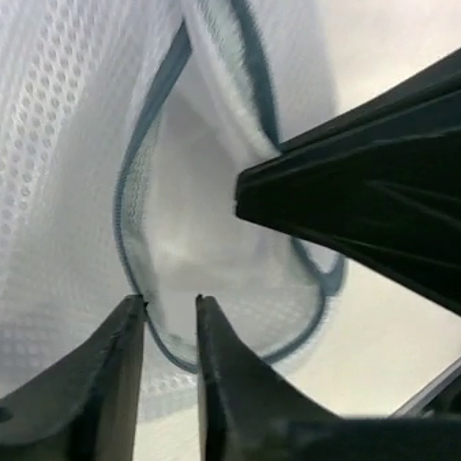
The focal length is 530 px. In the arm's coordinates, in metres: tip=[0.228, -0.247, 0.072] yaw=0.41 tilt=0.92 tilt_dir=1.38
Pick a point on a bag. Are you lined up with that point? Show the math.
Bag: at (102, 49)
Spot straight below the gripper: (87, 268)
Error right in the picture ≈ 0.006 m
Error up in the picture ≈ 0.077 m
Picture right, in the arm's axes = (cos(yaw), sin(yaw)) = (cos(0.41), sin(0.41)) = (0.917, 0.399)
Picture up, in the arm's axes = (-sin(yaw), cos(yaw)) = (-0.399, 0.917)
Move = error right × picture right + error up × picture up = 0.006 × (0.917, 0.399) + 0.077 × (-0.399, 0.917) = (-0.025, 0.073) m
Target = tip + move = (0.228, -0.247) + (-0.025, 0.073) = (0.203, -0.174) m
Distance to move = √((-0.025)² + 0.073²) = 0.077 m
Lined up (within 0.02 m)? 0.077 ≥ 0.02, so no
